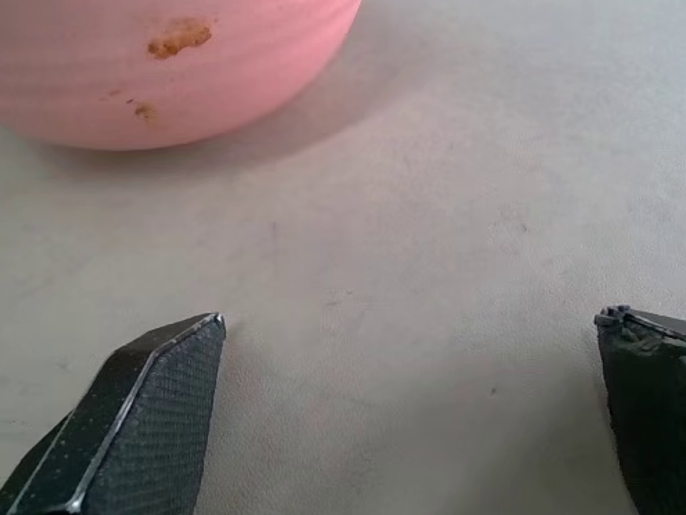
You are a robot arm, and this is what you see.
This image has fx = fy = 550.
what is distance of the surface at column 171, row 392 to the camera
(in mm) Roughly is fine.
75 millimeters.
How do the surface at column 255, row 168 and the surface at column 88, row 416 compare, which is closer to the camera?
The surface at column 88, row 416.
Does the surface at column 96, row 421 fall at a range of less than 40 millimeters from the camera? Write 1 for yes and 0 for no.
0
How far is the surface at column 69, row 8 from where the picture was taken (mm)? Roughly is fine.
103 millimeters.
